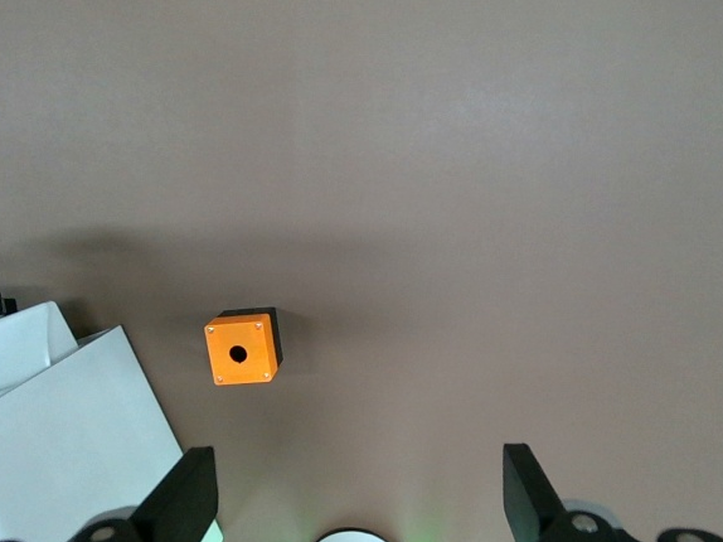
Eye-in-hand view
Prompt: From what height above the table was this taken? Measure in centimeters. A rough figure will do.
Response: It's 61cm up.

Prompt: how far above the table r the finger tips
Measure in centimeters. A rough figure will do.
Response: I'd estimate 46cm.

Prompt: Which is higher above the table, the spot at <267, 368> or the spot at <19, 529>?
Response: The spot at <19, 529> is higher.

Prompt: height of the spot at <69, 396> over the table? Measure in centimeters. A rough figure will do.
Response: Its height is 14cm.

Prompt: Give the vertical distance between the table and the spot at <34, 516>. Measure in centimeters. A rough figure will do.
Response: It's 24cm up.

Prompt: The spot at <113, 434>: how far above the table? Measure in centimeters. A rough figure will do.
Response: Its height is 11cm.

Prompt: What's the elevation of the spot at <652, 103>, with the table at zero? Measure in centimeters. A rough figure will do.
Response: It's 0cm up.

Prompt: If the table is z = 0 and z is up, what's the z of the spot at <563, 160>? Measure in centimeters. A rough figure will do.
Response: Its height is 0cm.

